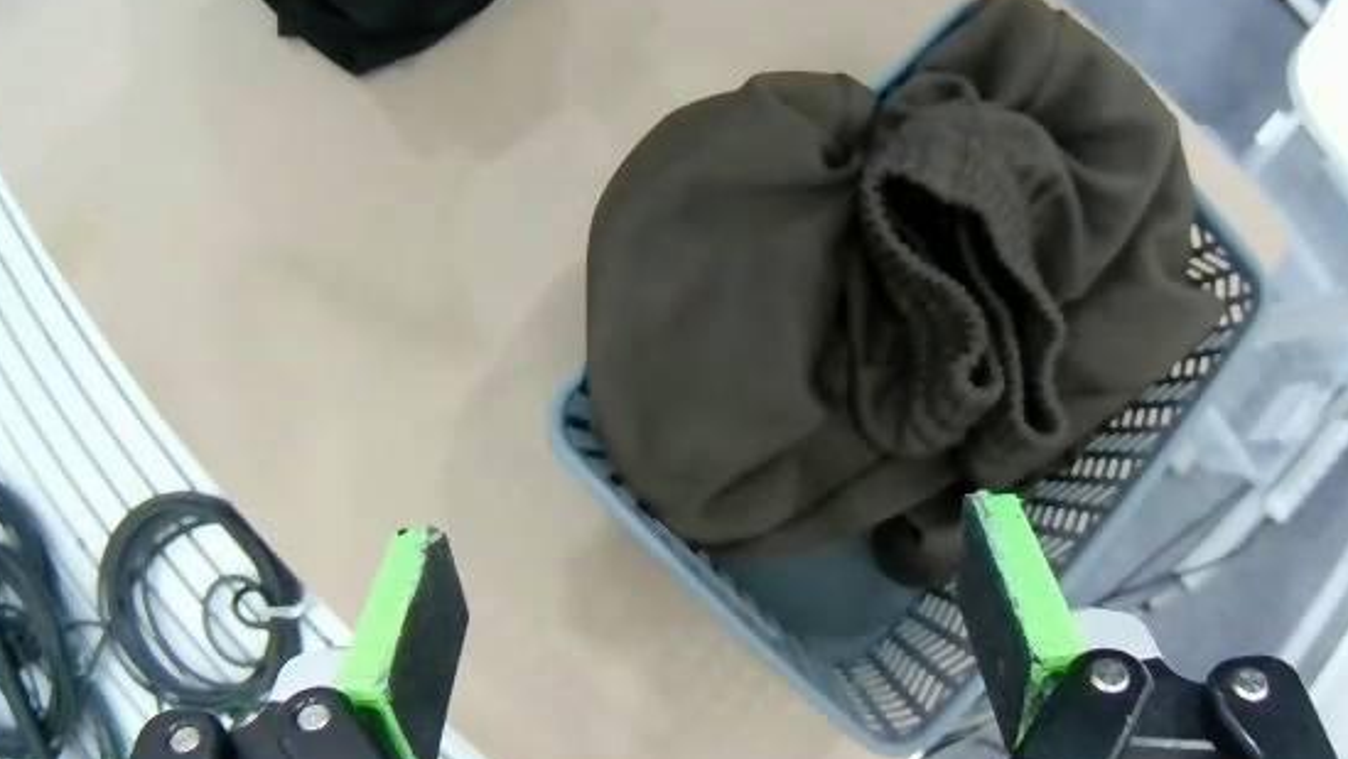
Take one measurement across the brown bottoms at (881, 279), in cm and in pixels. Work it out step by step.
Physical span ≈ 22.1 cm
Edge pixels: (707, 96), (1057, 465)
Span in pixels = √((1057 - 707)² + (465 - 96)²) = 509 px
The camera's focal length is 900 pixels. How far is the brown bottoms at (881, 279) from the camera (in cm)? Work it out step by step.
Depth = focal length · physical span / span in pixels = 900 · 22.1 / 509 = 39.1 cm
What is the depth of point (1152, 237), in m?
0.389
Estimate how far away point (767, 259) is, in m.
0.363
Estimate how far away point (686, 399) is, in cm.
37.2
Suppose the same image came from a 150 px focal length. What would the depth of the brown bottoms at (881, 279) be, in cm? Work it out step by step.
Depth = focal length · physical span / span in pixels = 150 · 22.1 / 509 = 6.5 cm
